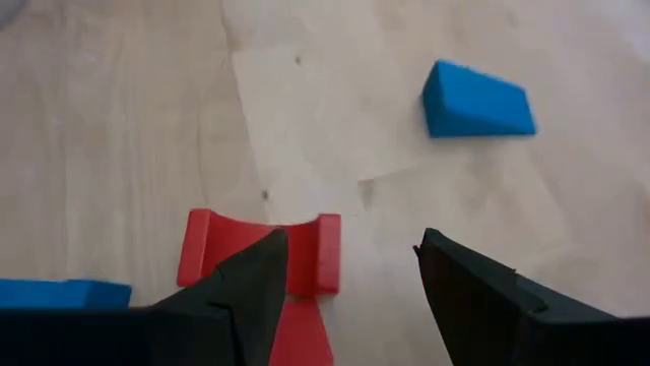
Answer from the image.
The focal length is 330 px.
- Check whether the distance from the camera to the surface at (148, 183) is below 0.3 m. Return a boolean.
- true
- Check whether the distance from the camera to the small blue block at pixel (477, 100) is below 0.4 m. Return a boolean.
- true
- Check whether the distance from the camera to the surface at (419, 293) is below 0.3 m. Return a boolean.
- true
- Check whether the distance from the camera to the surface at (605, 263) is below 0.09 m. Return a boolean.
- false
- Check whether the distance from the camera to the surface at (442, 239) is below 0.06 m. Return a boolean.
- false
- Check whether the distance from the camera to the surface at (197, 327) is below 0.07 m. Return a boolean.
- true
